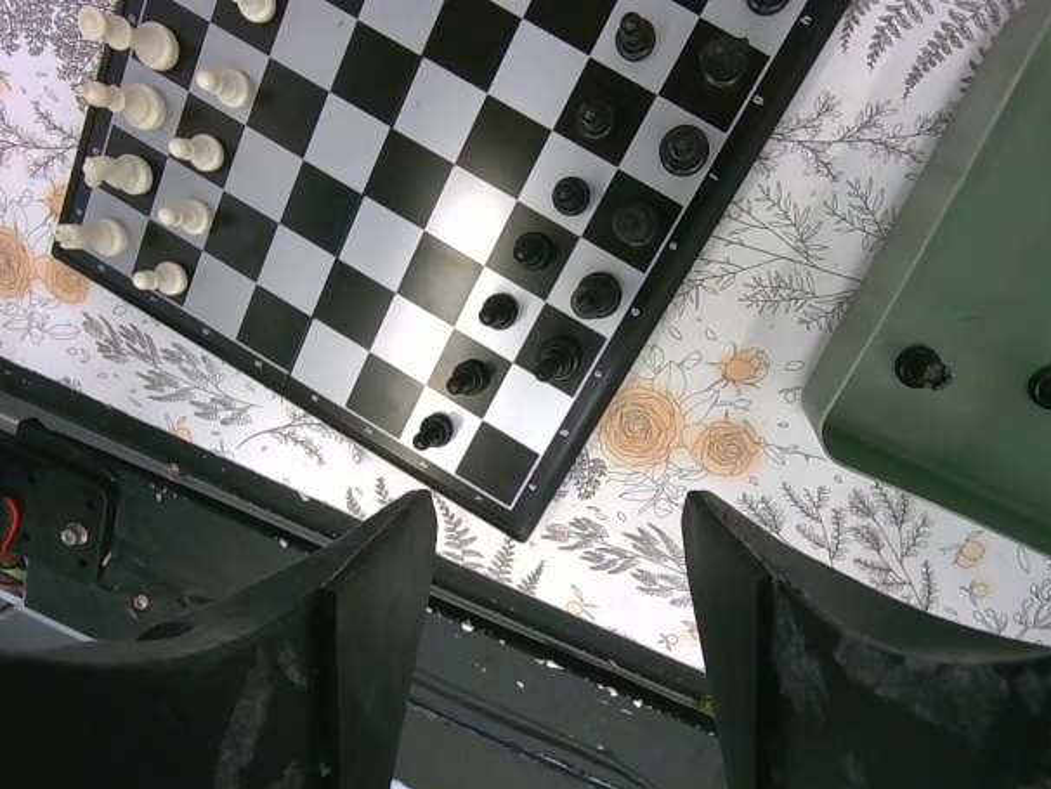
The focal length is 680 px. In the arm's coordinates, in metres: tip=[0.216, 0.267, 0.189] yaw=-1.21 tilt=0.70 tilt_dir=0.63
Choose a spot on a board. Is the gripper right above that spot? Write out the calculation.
Board: pixel (455, 205)
Where the gripper would land: (643, 390)
Gap right in the image ≈ -0.081 m
Gap up in the image ≈ 0.084 m
Image right, in the arm's axes = (cos(yaw), sin(yaw)) = (cos(-1.21), sin(-1.21)) = (0.353, -0.936)
Image up, in the arm's axes = (-sin(yaw), cos(yaw)) = (0.936, 0.353)
Move = gap right × image right + gap up × image up = -0.081 × (0.353, -0.936) + 0.084 × (0.936, 0.353) = (0.050, 0.105) m
New position = tip + move = (0.216, 0.267) + (0.050, 0.105) = (0.266, 0.372) m
Distance to move = √(0.050² + 0.105²) = 0.116 m
Lined up (within 0.02 m)? 0.116 ≥ 0.02, so no
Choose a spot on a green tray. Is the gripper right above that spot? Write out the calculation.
Green tray: pixel (989, 228)
Where the gripper would land: (643, 390)
Gap right in the image ≈ 0.140 m
Gap up in the image ≈ 0.070 m
Image right, in the arm's axes = (cos(yaw), sin(yaw)) = (cos(-1.21), sin(-1.21)) = (0.353, -0.936)
Image up, in the arm's axes = (-sin(yaw), cos(yaw)) = (0.936, 0.353)
Move = gap right × image right + gap up × image up = 0.140 × (0.353, -0.936) + 0.070 × (0.936, 0.353) = (0.115, -0.106) m
New position = tip + move = (0.216, 0.267) + (0.115, -0.106) = (0.331, 0.161) m
Distance to move = √(0.115² + (-0.106)²) = 0.156 m
Lined up (within 0.02 m)? 0.156 ≥ 0.02, so no
